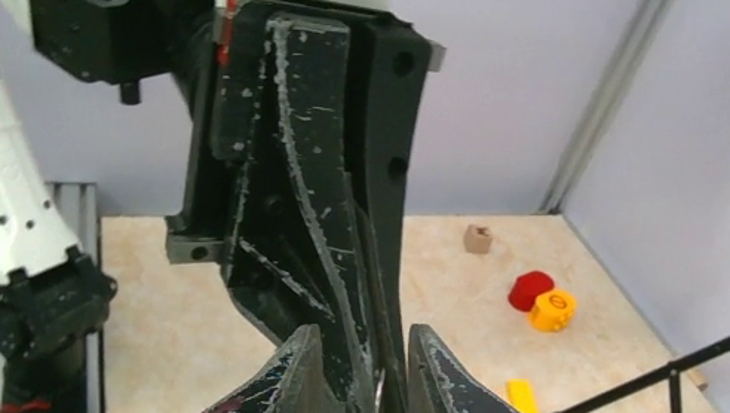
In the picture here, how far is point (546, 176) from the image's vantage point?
107.9cm

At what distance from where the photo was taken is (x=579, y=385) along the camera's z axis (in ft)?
2.466

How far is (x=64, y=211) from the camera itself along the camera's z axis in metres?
0.788

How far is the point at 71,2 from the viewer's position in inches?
11.40

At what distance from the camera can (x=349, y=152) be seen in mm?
197

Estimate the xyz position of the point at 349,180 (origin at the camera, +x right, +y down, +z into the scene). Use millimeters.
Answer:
(-4, -7, 193)

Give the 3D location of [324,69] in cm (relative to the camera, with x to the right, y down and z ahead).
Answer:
(-1.1, -3.9, 18.5)

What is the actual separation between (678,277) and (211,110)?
0.838m

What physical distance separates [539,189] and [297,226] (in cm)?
94.6

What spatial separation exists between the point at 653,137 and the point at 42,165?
0.826 m

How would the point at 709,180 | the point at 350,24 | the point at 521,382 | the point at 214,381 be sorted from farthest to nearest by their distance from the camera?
the point at 709,180, the point at 521,382, the point at 214,381, the point at 350,24

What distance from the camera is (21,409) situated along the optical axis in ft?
1.801

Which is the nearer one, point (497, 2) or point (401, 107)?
point (401, 107)

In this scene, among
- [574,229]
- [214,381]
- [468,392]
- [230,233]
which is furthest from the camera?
[574,229]

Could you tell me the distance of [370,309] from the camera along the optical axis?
186 mm

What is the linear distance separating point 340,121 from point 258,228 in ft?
0.157

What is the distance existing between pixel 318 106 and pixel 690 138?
2.683ft

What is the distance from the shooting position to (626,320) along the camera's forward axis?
876 mm

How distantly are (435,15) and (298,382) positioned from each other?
0.779m

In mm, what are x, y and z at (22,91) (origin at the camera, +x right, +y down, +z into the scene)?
(-389, -130, 748)

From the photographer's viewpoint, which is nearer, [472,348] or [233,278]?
[233,278]

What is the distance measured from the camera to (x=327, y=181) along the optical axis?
0.615ft

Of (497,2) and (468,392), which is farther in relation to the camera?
(497,2)
